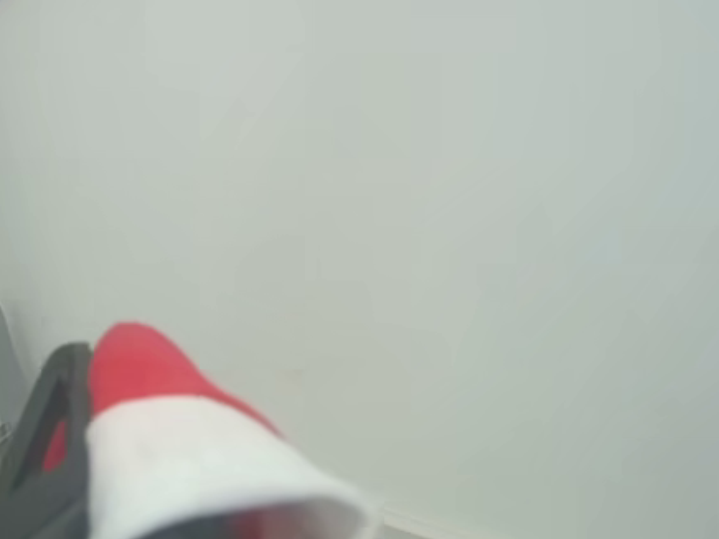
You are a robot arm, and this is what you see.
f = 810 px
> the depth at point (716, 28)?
Somewhere near 53.1 cm.
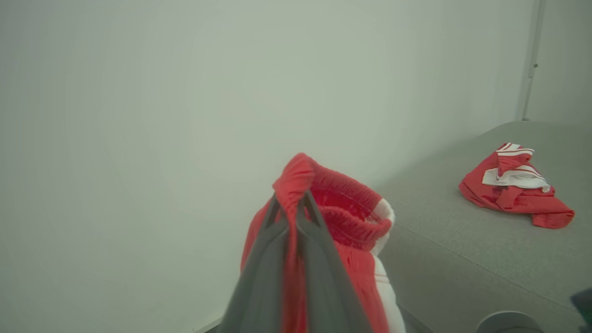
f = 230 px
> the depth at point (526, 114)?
Somewhere near 132.9 cm.
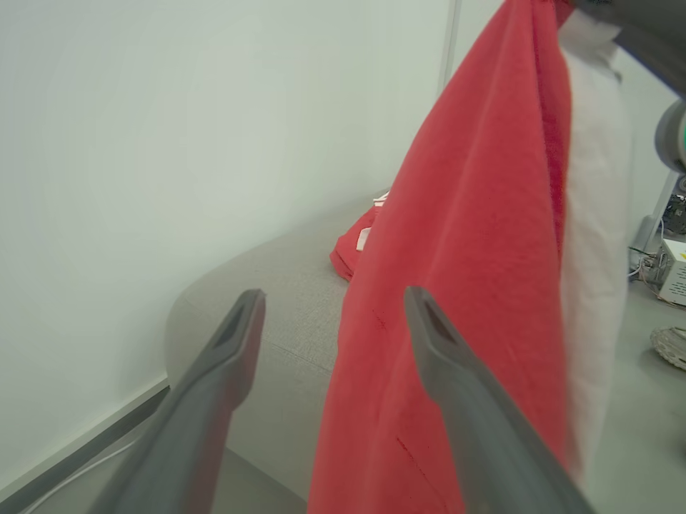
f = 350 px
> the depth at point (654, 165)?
Somewhere near 120.8 cm.
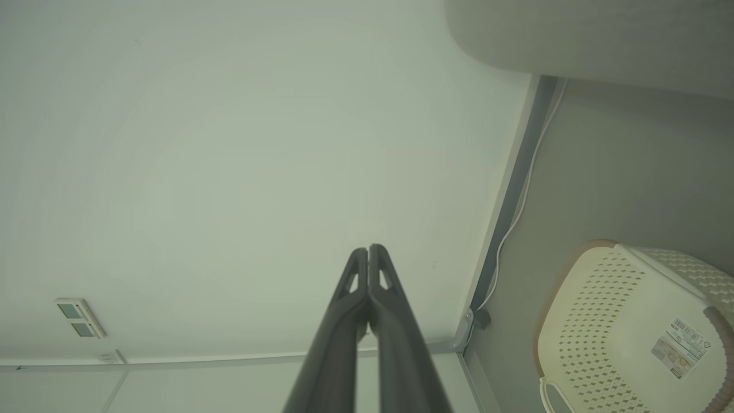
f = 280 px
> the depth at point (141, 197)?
Somewhere near 66.5 cm.
